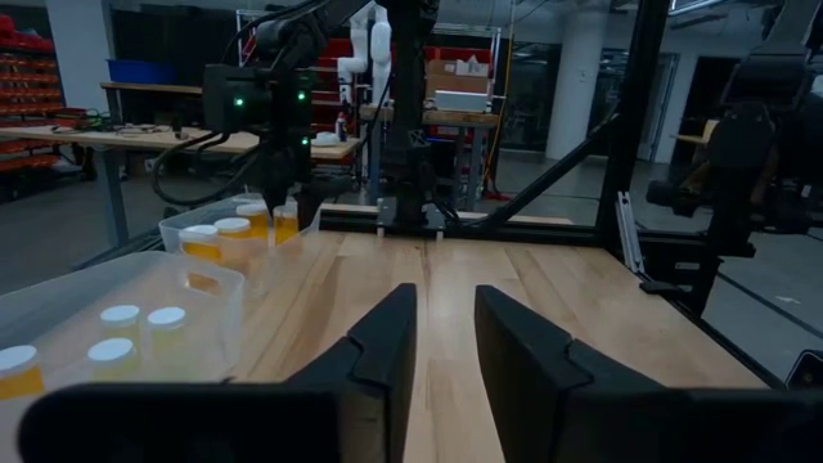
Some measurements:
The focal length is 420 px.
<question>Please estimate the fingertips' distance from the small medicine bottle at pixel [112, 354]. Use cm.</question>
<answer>29.4 cm</answer>
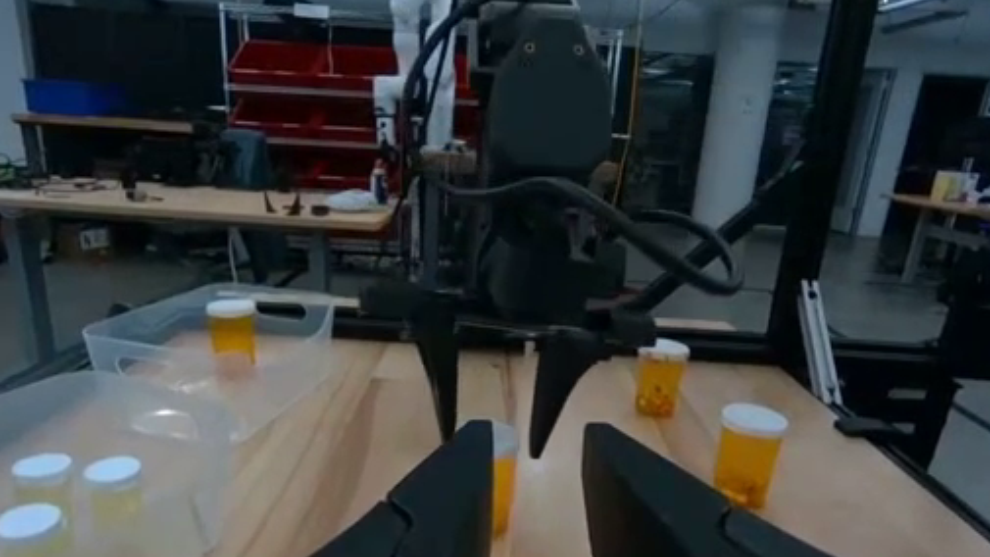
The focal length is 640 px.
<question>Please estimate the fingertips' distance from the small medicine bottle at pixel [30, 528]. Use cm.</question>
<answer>29.4 cm</answer>
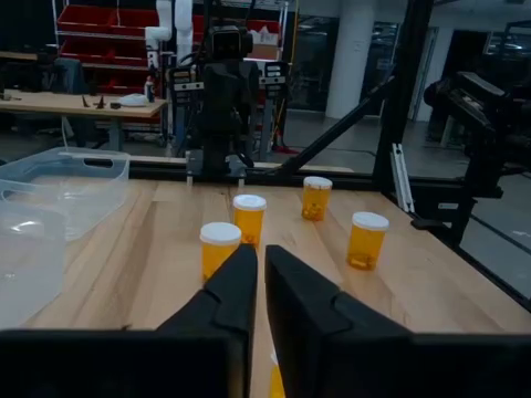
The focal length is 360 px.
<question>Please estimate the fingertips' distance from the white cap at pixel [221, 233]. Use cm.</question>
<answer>28.2 cm</answer>
